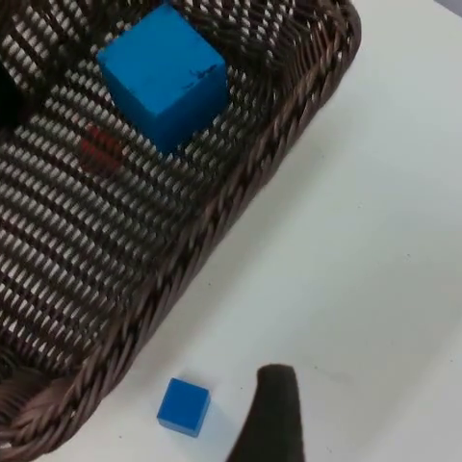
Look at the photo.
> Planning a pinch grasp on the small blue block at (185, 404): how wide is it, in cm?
3.0 centimetres
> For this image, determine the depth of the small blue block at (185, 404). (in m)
0.403 metres
